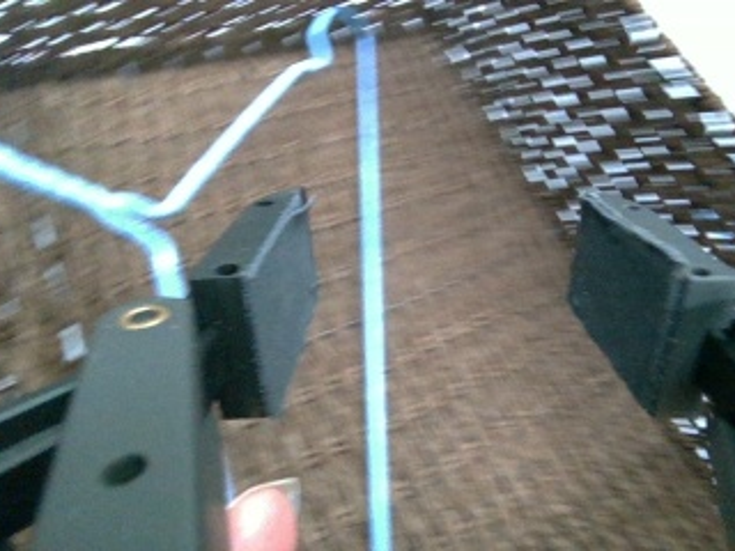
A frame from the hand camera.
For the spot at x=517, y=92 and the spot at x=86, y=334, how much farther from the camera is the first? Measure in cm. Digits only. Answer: 7.0
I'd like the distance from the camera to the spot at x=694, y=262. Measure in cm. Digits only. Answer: 7.4
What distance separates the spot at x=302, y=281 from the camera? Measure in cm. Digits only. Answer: 10.8
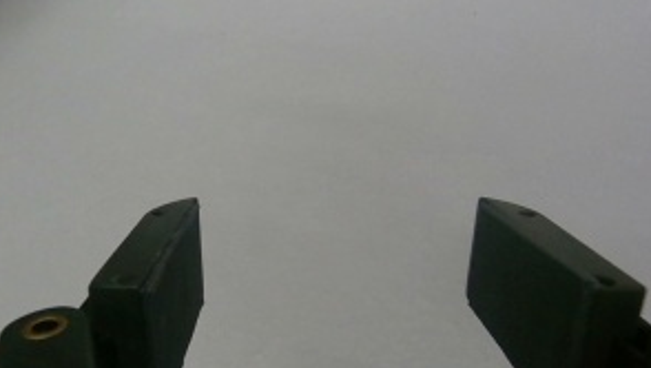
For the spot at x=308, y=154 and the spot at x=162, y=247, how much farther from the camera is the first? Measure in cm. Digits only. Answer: 14.3
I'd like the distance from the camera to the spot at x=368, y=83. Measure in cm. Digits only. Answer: 24.2
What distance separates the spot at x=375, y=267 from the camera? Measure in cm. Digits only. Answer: 18.8
